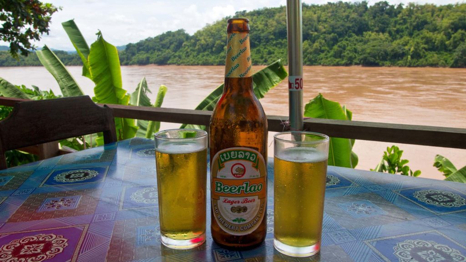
Operator: Grasp planning: width of the bottle label at (238,189)? Reply in plain English.
Robot: 0.069 m
Operator: Grasp planning: width of the gold foil neck wrap at (238,56)? Reply in plain English.
Robot: 0.029 m
Operator: Grasp planning: width of the beer bottle at (237,150)? Reply in plain English.
Robot: 0.068 m
Operator: Grasp planning: width of the glass of beer at (299,191)? Reply in plain English.
Robot: 0.063 m
